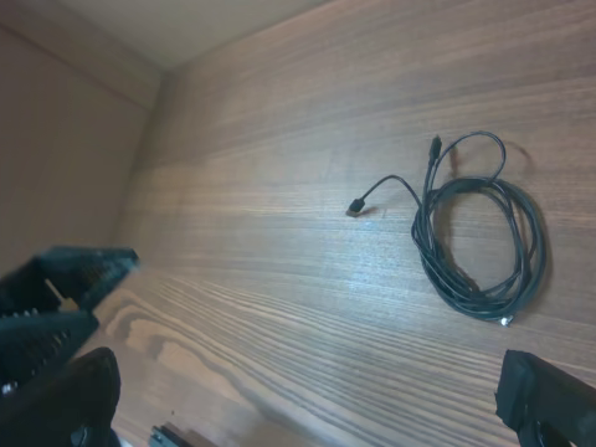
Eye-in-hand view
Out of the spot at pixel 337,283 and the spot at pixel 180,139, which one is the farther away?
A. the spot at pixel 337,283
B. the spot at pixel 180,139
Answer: B
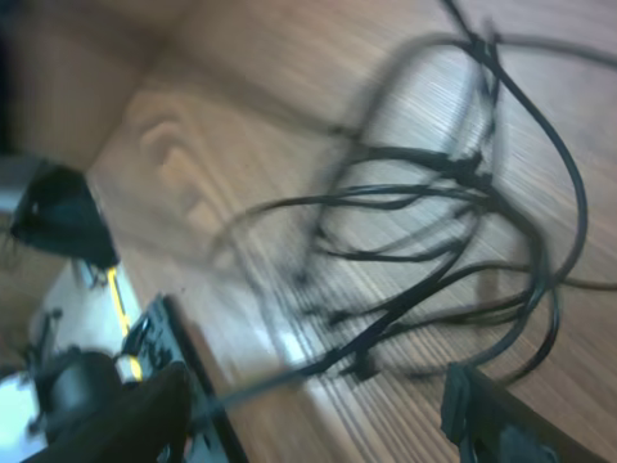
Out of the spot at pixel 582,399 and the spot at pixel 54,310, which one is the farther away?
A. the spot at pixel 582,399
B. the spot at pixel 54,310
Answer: B
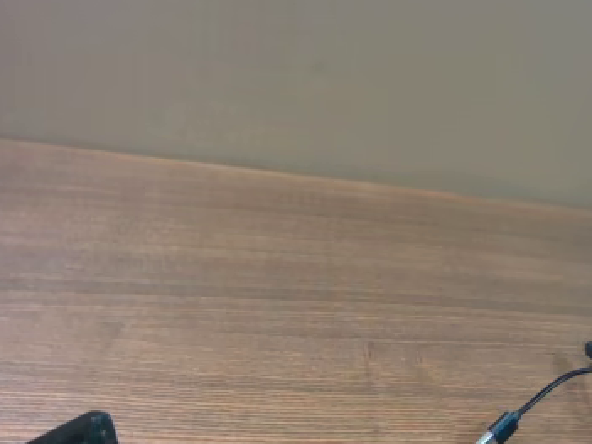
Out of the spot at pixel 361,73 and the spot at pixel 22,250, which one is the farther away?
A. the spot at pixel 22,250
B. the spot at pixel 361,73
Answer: B
